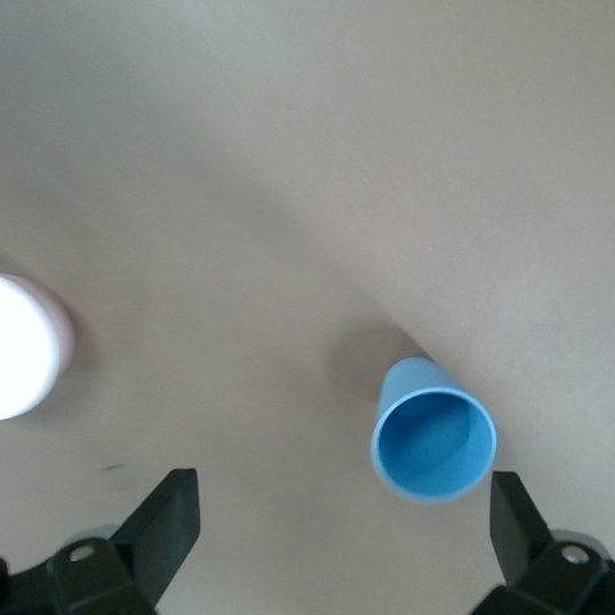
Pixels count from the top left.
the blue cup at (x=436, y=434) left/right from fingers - right 6cm
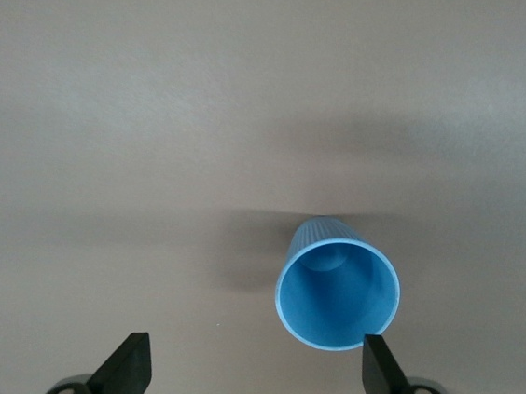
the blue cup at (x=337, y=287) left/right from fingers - right 6cm
